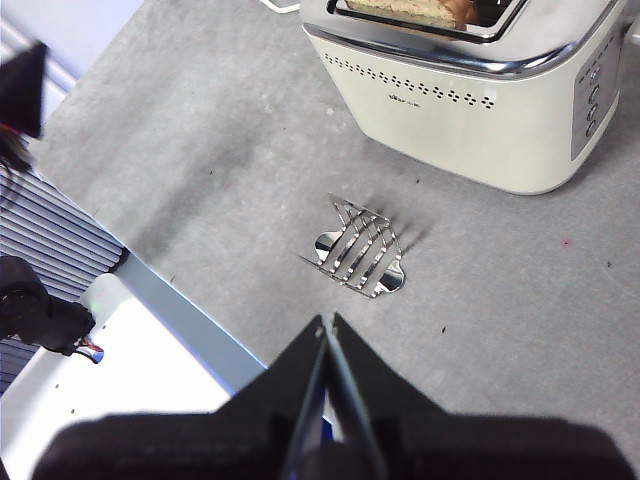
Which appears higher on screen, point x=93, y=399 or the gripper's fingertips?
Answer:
the gripper's fingertips
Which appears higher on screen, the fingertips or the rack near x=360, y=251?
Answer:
the rack near x=360, y=251
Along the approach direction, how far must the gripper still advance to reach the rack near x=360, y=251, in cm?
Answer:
34.1
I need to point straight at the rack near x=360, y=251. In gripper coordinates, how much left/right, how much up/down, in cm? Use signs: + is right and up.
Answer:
[+3.5, -11.6]
